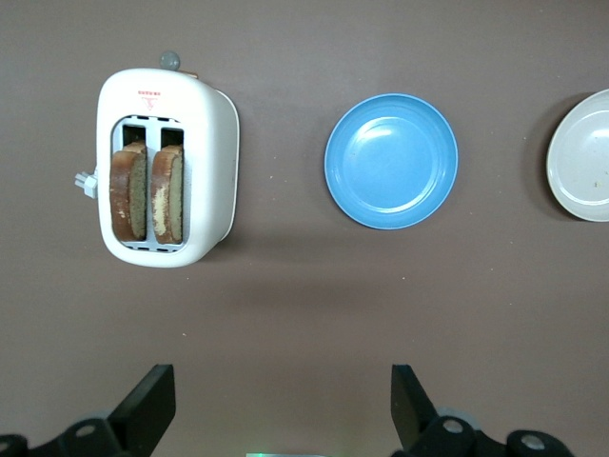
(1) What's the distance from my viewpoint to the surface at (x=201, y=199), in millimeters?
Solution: about 413 millimeters
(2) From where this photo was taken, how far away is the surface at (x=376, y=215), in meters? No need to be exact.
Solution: about 0.57 meters
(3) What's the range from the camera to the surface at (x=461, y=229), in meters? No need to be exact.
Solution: about 0.59 meters
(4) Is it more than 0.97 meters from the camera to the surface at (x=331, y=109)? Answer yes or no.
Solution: no
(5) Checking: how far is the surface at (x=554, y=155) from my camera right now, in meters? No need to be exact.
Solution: about 0.55 meters
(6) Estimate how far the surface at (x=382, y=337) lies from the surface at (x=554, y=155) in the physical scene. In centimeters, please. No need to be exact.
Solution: about 39 centimeters
